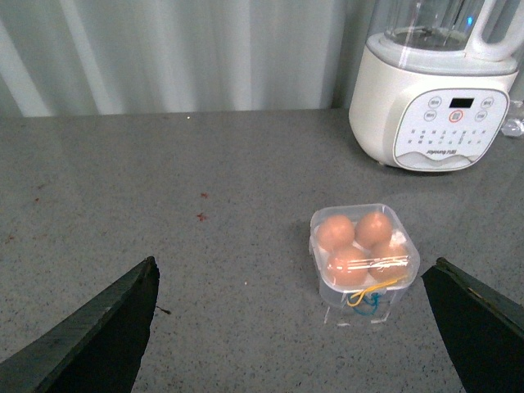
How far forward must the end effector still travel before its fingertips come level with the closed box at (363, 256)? About 176 mm
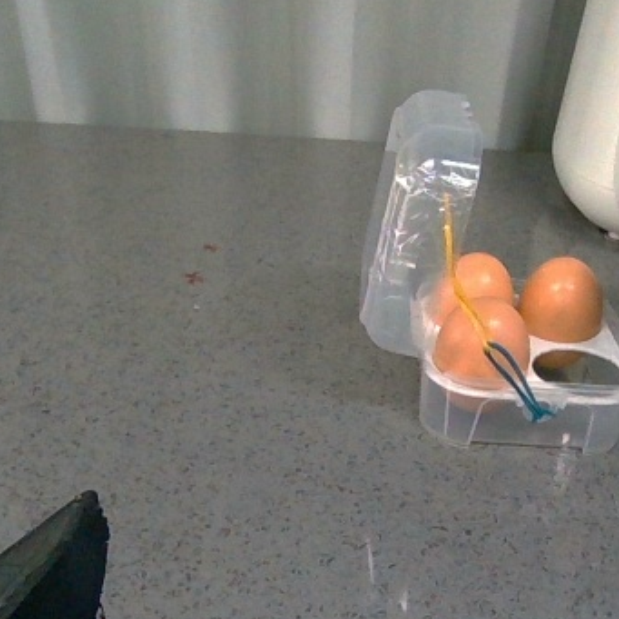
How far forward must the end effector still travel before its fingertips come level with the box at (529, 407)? About 179 mm
